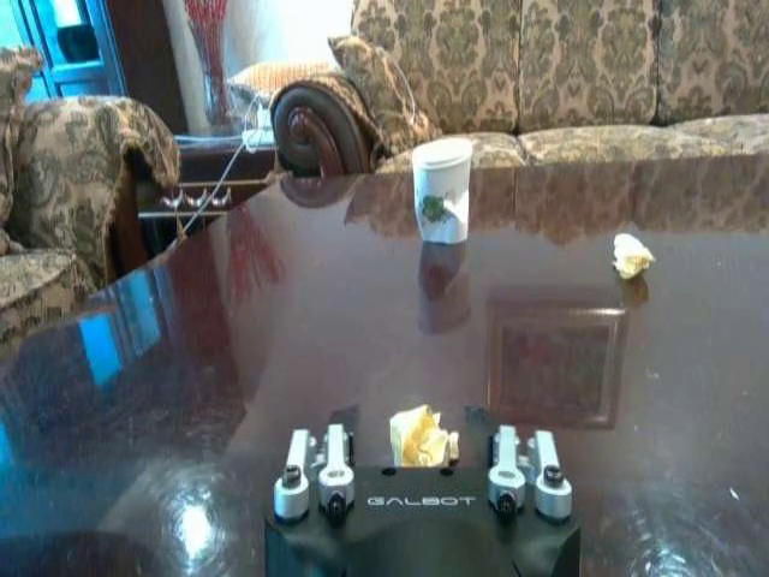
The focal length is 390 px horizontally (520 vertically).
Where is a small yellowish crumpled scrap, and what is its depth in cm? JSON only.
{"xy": [419, 435], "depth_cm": 19.8}
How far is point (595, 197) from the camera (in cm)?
54.6
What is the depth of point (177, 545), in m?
0.178
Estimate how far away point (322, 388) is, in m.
0.262
